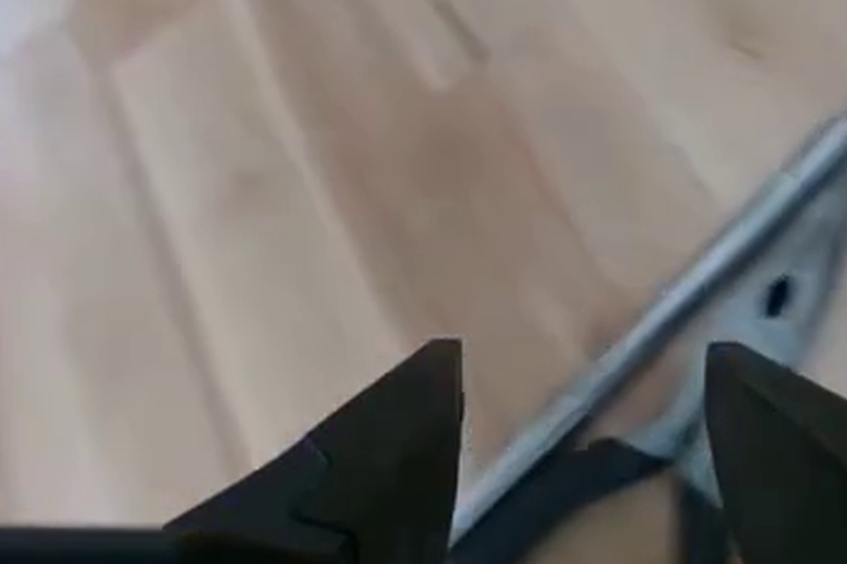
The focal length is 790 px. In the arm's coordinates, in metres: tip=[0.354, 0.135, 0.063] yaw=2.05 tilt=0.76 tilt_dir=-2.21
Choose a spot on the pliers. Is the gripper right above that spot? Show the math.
Pliers: pixel (765, 313)
Where the gripper would land: (681, 405)
Offset right in the picture ≈ 0.019 m
Offset up in the picture ≈ 0.018 m
Picture right, in the arm's axes = (cos(yaw), sin(yaw)) = (cos(2.05), sin(2.05)) = (-0.461, 0.887)
Picture up, in the arm's axes = (-sin(yaw), cos(yaw)) = (-0.887, -0.461)
Move = offset right · picture right + offset up · picture up = 0.019 · (-0.461, 0.887) + 0.018 · (-0.887, -0.461) = (-0.025, 0.009) m
Goal = tip + move = (0.354, 0.135) + (-0.025, 0.009) = (0.329, 0.144) m
Length of the move = √((-0.025)² + 0.009²) = 0.027 m
Lined up (within 0.02 m)? 0.027 ≥ 0.02, so no
